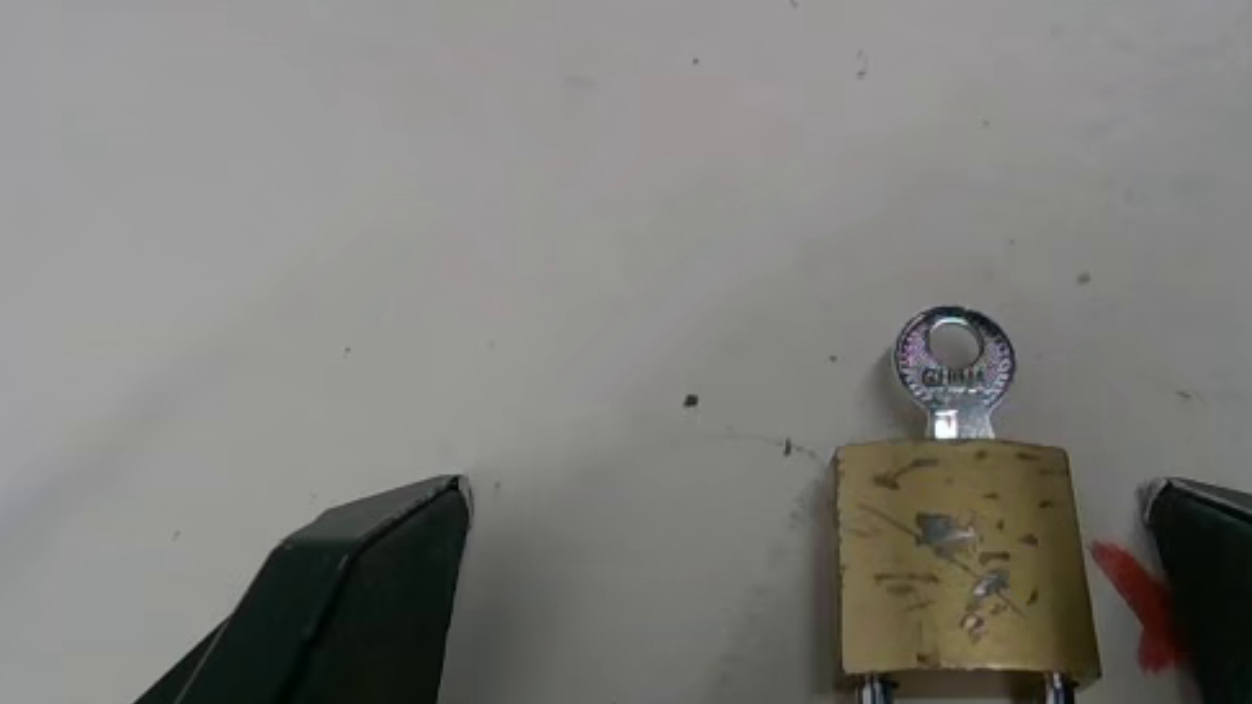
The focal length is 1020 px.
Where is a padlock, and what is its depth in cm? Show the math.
Position in the image: (959, 537)
Opposite edges: (841, 624), (1085, 587)
Apparent span = sqrt((1085 - 841)^2 + (624 - 587)^2) = 247 px
Actual span ≈ 2.2 cm
Distance from the camera = focal length * actual span / apparent span = 1020 * 2.2 / 247 = 9.1 cm
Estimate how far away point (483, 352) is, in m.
0.11
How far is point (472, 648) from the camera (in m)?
0.10
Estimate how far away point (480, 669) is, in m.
0.10
